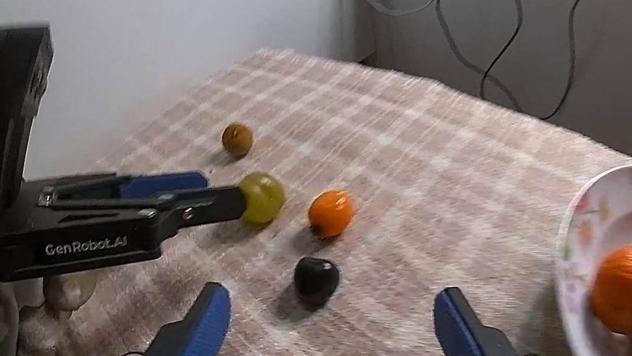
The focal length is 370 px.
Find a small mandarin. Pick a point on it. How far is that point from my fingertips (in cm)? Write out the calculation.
Where the fingertips would meet: pixel (331, 296), depth: about 12.9 cm
Small mandarin: pixel (331, 213), depth: about 20.5 cm
Ahead = object depth - fingertip depth = 20.5 - 12.9 = 7.6 cm
Right of the fingertips: about 0.1 cm
Down from the fingertips: about -2.7 cm
Total distance = sqrt(ahead^2 + right^2 + down^2) = sqrt(7.6^2 + 0.1^2 + (-2.7)^2) = 8.1 cm
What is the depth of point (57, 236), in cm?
10.6
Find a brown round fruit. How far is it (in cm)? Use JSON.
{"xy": [238, 137], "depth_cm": 27.6}
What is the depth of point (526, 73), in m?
0.48
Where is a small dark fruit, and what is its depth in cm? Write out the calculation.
Position in the image: (316, 279)
Opposite edges: (293, 280), (337, 287)
Apparent span = sqrt((337 - 293)^2 + (287 - 280)^2) = 45 px
Actual span: about 2.2 cm
Distance = focal length * actual span / apparent span = 370 * 2.2 / 45 = 18.1 cm
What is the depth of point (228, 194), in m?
0.19
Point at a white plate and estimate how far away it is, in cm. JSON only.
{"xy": [599, 213], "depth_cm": 15.8}
